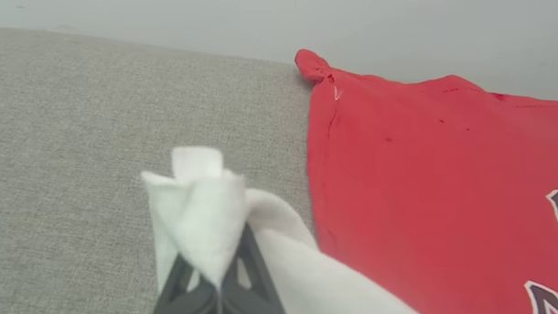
distance from camera to the point at (x=335, y=165):
0.276 meters
camera range to the point at (x=209, y=124):
0.293 meters
d(the point at (x=270, y=167), the point at (x=209, y=124)):
0.056 meters
